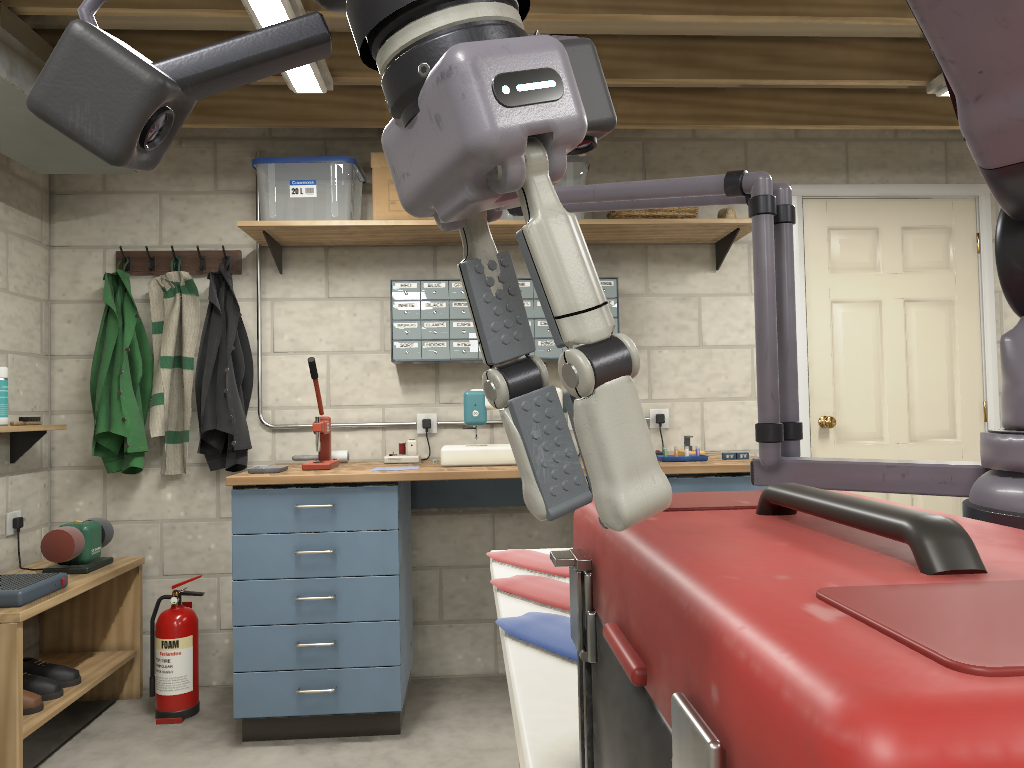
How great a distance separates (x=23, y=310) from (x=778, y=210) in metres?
3.062

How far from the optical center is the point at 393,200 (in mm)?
2842

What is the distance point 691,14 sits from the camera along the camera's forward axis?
6.907 feet

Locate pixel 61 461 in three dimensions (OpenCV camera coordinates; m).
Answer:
(-1.822, 0.313, 3.054)

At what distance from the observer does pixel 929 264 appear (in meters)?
3.313

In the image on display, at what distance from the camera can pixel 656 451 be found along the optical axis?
116.98 inches

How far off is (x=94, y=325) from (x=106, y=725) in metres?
1.530

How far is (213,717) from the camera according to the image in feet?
9.048

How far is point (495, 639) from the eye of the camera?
3135 millimetres

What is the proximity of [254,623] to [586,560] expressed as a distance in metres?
2.344

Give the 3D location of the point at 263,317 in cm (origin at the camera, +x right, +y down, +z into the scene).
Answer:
(-102.8, -27.5, 312.3)

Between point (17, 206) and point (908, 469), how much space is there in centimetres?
324.6

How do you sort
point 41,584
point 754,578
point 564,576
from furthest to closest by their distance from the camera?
point 41,584
point 564,576
point 754,578

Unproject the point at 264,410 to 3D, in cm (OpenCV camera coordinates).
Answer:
(-102.0, 10.9, 311.1)

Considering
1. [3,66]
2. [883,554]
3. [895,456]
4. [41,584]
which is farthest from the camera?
[895,456]

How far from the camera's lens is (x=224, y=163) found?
3.134 meters

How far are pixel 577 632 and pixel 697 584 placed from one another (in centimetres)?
18.7

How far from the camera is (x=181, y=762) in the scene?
240.5cm

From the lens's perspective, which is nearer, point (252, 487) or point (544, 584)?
point (544, 584)

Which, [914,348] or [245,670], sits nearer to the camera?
[245,670]

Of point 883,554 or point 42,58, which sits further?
point 42,58

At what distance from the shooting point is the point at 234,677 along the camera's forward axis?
97.85 inches

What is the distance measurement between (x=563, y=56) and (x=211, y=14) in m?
2.246
